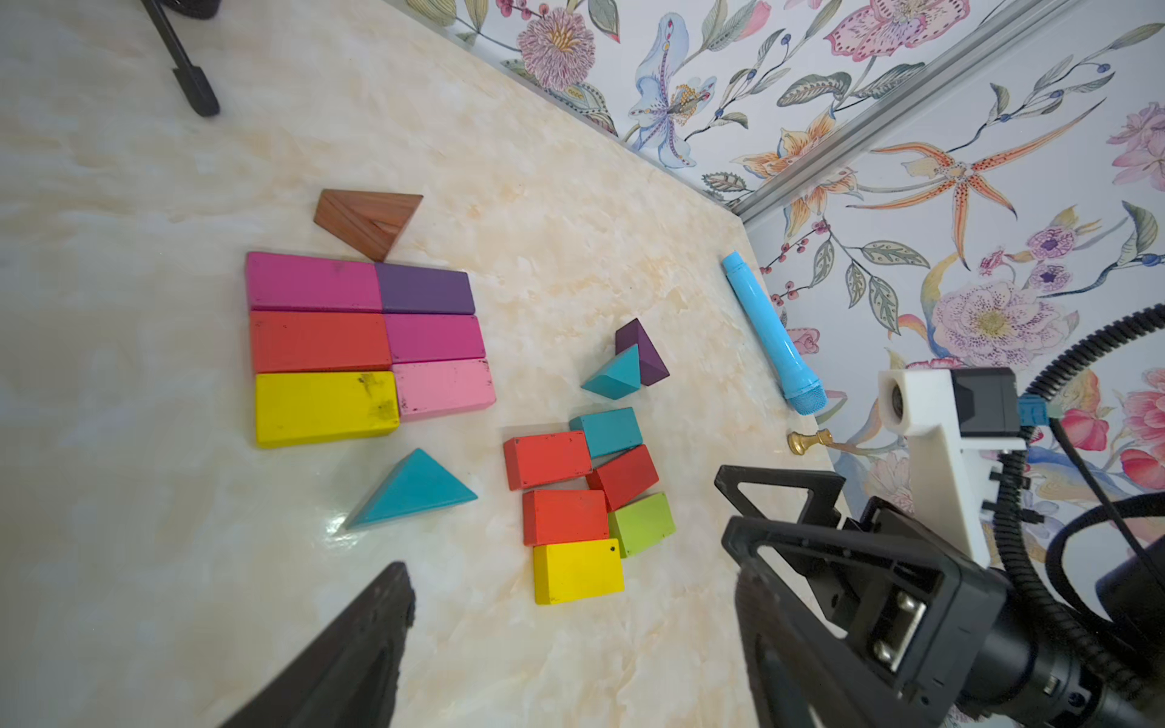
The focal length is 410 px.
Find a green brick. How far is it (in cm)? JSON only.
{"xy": [641, 522], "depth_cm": 30.0}
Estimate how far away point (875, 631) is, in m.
0.16
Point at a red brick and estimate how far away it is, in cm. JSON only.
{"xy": [564, 517], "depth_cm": 26.2}
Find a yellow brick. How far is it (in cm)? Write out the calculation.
Pixel: (317, 405)
Edges: (326, 372), (328, 441)
Size in the image = √((328 − 326)² + (441 − 372)²) = 69 px
True size ≈ 3.2 cm
Distance = focal length × true size ÷ size in the image = 410 × 3.2 ÷ 69 = 19.0 cm
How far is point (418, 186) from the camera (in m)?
0.30
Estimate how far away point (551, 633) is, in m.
0.24
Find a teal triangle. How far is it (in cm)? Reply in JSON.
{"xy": [418, 489], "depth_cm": 19.7}
